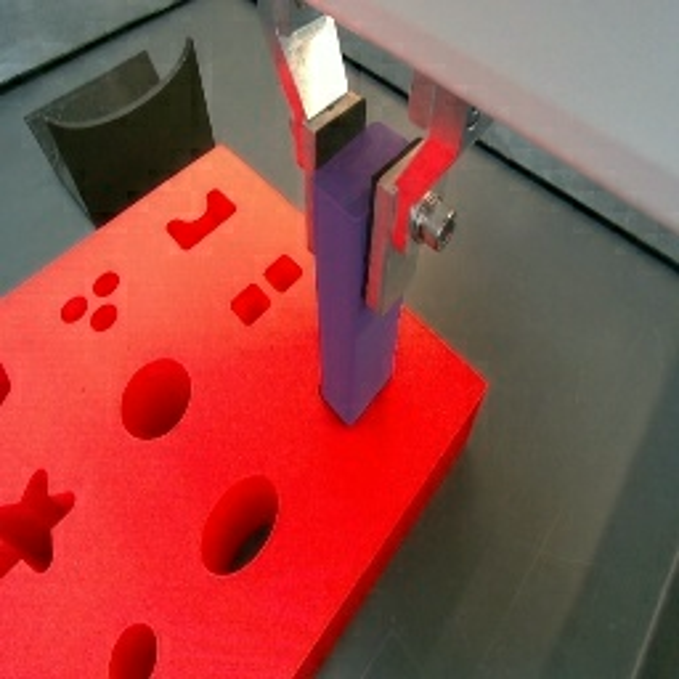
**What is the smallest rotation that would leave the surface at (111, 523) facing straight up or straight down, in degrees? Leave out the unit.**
1

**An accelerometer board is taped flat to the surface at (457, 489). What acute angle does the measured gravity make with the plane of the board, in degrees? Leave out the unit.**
90

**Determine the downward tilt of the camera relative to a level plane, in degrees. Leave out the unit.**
53

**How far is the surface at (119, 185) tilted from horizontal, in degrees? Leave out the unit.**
89

